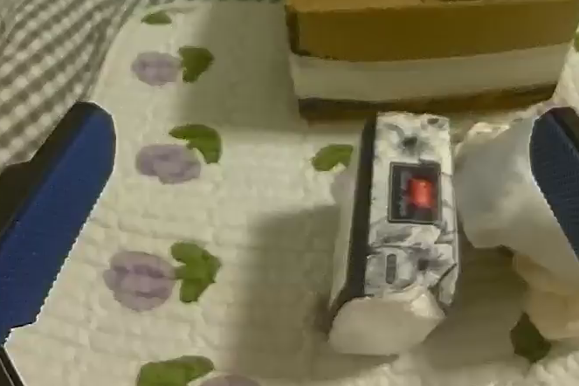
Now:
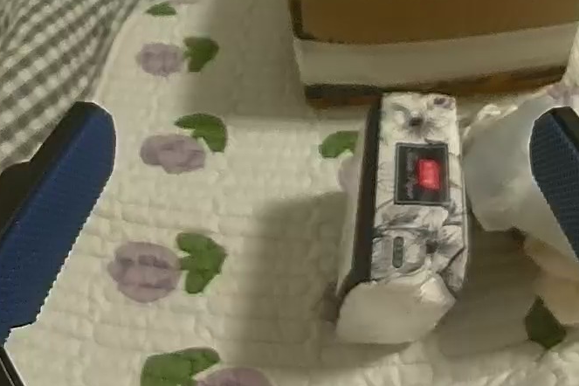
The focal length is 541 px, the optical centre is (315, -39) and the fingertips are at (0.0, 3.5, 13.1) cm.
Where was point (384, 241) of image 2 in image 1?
[378, 258]
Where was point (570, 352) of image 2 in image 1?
[555, 366]
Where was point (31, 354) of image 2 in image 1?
[27, 360]
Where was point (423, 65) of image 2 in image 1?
[417, 82]
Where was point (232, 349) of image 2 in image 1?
[226, 358]
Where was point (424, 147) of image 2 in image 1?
[418, 166]
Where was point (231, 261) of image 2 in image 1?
[226, 271]
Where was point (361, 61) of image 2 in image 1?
[355, 77]
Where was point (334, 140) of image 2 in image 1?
[327, 153]
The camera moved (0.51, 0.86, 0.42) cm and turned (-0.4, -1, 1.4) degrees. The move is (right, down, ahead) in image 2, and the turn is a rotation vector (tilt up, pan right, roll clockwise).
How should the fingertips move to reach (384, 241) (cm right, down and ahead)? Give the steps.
In image 1: (378, 258)
Lens distortion: too large to triangulate
Estimated depth ≈ 20.2 cm
Right of the camera ≈ 2.9 cm
Down from the camera ≈ 11.6 cm
Offset = (right, down, depth) − fingertips = (2.9, 11.6, 20.2) − (0.0, 3.5, 13.1) = (2.9, 8.1, 7.1) cm
Would the fingertips close on that exact spot? no
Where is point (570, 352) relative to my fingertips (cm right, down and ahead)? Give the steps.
In image 1: (555, 366)
Lens distortion: too large to triangulate
Estimated depth ≈ 19.9 cm
Right of the camera ≈ 13.1 cm
Down from the camera ≈ 20.0 cm
Offset = (right, down, depth) − fingertips = (13.1, 20.0, 19.9) − (0.0, 3.5, 13.1) = (13.1, 16.5, 6.8) cm
Would the fingertips close on that exact spot? no
